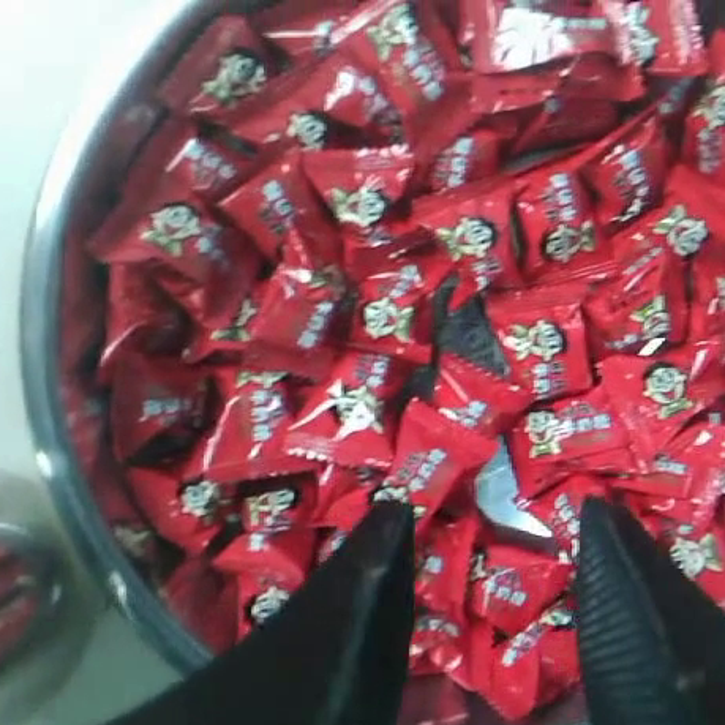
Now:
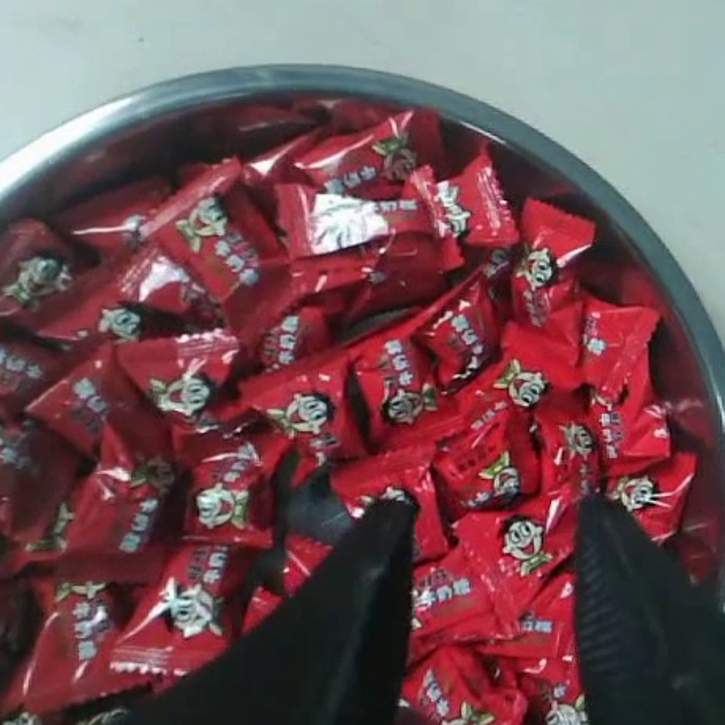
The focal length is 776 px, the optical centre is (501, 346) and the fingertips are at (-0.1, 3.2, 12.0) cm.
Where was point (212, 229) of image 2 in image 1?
[401, 38]
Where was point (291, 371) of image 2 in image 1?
[460, 195]
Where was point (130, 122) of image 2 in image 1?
out of view
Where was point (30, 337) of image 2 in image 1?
[226, 136]
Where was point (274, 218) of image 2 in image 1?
[457, 32]
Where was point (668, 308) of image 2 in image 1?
out of view
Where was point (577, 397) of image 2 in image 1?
out of view
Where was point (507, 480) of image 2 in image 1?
[657, 325]
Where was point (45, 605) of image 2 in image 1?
[226, 390]
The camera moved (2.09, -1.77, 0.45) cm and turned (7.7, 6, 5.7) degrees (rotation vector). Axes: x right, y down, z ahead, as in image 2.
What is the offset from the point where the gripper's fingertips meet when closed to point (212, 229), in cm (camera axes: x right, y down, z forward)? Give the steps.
Match in image 1: (401, 38)
Lens distortion: small
Without the rotation = (401, 38) rotated by (-7.7, -6, -5.7) degrees = (298, 163)
Shift in x = 298 - 212 = 86 px
Pixels from centre = 298 - 501 = -203 px
Depth = (focal length * move right - pixels from centre * move ahead) / shift = (776 * 2.09 - (-203) * 0.45) / 86 = (1621.84 - (-91.35)) / 86 = 1713.19 / 86 = 19.9 cm
Right of the camera = (x - centre x) * depth / focal length = (212 - 501) * 19.9 / 776 = -7.4 cm
Down from the camera = (y - centre y) * depth / focal length = (229 - 346) * 19.9 / 776 = -3.0 cm
From the fingertips = (right, down, depth) - fingertips = (-7.4, -3.0, 19.9) - (-0.1, 3.2, 12.0) = (-7.3, -6.2, 7.9) cm
Between the fingers? no
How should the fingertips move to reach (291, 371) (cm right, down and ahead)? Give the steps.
Match in image 1: (460, 195)
Lens distortion: small
Without the rotation = (460, 195) rotated by (-7.7, -6, -5.7) degrees = (369, 309)
Shift in x = 369 - 291 = 78 px
Pixels from centre = 369 - 501 = -132 px
Depth = (focal length * move right - pixels from centre * move ahead) / shift = (776 * 2.09 - (-132) * 0.45) / 78 = (1621.84 - (-59.4)) / 78 = 1681.24 / 78 = 21.6 cm
Right of the camera = (x - centre x) * depth / focal length = (291 - 501) * 21.6 / 776 = -5.8 cm
Down from the camera = (y - centre y) * depth / focal length = (371 - 346) * 21.6 / 776 = 0.7 cm
From the fingertips = (right, down, depth) - fingertips = (-5.8, 0.7, 21.6) - (-0.1, 3.2, 12.0) = (-5.7, -2.5, 9.6) cm
Between the fingers? no
